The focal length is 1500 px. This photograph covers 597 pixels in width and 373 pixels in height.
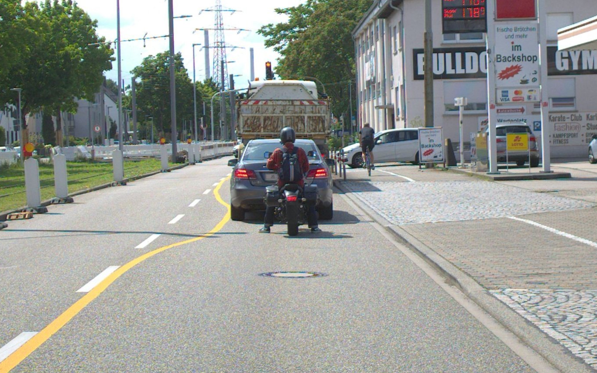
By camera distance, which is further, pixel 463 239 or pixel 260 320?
pixel 463 239

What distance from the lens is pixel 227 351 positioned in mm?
10454

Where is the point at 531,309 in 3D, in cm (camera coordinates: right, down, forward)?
(196, 103, 1263)

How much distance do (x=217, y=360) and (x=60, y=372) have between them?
113 cm

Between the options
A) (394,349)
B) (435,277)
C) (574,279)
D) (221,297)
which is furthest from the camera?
(435,277)

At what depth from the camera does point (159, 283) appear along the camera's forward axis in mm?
15272

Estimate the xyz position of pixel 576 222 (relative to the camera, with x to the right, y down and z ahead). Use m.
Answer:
(4.25, 0.55, 22.91)

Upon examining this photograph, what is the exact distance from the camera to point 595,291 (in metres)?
13.8

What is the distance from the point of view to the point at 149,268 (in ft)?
55.8

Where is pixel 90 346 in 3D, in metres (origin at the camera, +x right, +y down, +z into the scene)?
(-1.48, 1.13, 10.67)

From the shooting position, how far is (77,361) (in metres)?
9.93

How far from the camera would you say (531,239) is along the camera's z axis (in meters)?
20.0

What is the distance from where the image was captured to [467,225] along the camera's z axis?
23379mm

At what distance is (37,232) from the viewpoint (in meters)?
25.4

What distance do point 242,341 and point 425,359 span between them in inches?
59.8

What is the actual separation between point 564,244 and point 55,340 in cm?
951

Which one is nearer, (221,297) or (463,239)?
(221,297)

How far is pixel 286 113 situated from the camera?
39670 mm

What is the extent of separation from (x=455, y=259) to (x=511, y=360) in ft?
24.5

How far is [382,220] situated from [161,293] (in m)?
13.0

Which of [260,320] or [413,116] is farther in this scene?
[413,116]

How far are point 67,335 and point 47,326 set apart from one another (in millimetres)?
622

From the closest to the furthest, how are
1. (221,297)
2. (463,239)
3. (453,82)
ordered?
1. (221,297)
2. (463,239)
3. (453,82)
